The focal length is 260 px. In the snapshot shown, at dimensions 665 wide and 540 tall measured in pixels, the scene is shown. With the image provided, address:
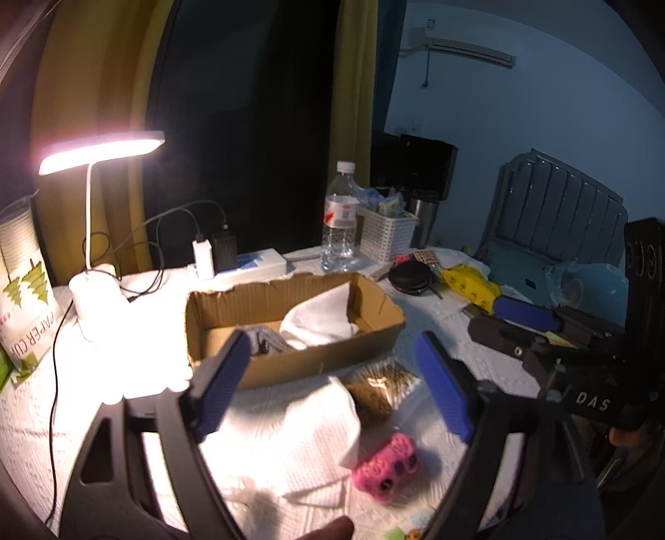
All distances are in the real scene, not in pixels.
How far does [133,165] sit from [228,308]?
39.3 cm

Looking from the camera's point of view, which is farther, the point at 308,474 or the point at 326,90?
the point at 326,90

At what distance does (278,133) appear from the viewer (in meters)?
0.86

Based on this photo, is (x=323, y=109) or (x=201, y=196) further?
(x=323, y=109)

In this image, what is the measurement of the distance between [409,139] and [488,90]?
918mm

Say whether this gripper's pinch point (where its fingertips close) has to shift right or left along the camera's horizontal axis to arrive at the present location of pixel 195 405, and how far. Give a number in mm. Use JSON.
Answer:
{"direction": "left", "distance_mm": 44}

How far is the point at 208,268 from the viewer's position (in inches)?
15.71

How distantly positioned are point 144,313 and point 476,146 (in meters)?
2.31

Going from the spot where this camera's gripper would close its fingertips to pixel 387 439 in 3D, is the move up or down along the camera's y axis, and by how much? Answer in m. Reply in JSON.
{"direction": "down", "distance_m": 0.130}

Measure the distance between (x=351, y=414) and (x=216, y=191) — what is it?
82.3cm

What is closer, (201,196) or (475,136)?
(201,196)

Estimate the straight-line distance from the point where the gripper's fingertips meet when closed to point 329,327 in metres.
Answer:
0.22

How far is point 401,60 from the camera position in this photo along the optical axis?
5.461 ft

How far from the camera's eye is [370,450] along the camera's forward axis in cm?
20.4

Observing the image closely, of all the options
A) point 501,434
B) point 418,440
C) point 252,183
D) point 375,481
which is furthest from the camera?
point 252,183

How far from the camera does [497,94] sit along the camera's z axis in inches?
55.42

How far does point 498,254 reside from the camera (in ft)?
5.34

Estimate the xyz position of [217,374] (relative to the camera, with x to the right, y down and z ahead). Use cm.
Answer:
(-4.1, 3.9, 8.0)

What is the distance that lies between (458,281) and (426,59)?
2242mm

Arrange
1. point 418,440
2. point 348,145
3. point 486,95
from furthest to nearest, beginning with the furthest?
point 486,95
point 348,145
point 418,440

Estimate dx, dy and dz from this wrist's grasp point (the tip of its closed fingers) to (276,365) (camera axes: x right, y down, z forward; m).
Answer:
(-0.055, 0.065, 0.112)

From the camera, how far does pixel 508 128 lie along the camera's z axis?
147.9 centimetres

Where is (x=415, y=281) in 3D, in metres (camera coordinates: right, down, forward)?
(0.159, 0.026, 0.462)

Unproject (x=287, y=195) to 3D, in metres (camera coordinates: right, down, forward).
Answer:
(-0.178, -0.305, 1.023)

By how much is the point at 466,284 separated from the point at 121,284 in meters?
0.68

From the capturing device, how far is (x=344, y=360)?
293mm

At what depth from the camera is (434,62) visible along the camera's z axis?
1.55 metres
